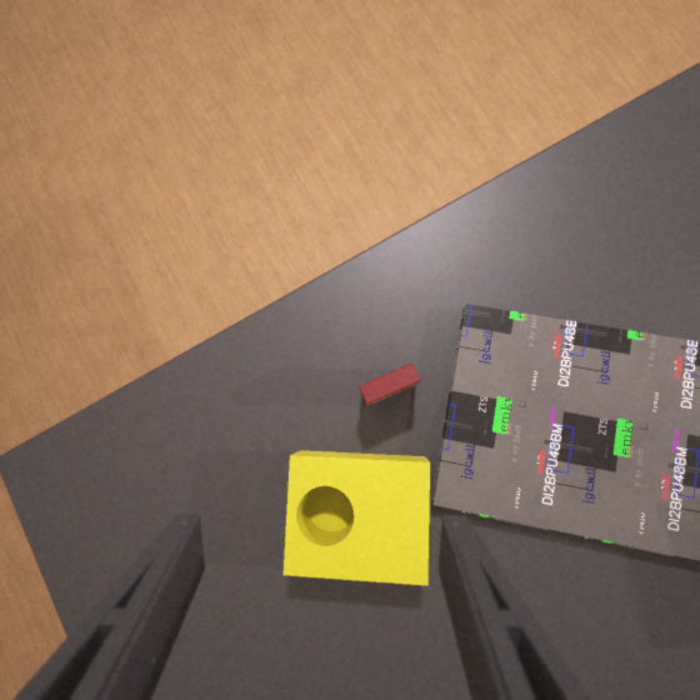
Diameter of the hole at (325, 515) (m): 0.04 m
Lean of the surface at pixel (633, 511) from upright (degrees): 90 deg
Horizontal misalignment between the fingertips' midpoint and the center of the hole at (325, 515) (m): 0.05 m
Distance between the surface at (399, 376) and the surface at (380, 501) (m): 0.08 m
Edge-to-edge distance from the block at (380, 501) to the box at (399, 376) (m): 0.04 m
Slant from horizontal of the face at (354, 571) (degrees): 0 deg
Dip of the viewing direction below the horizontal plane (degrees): 81 deg
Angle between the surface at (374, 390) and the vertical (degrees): 89 deg
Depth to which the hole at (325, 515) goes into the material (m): 0.04 m
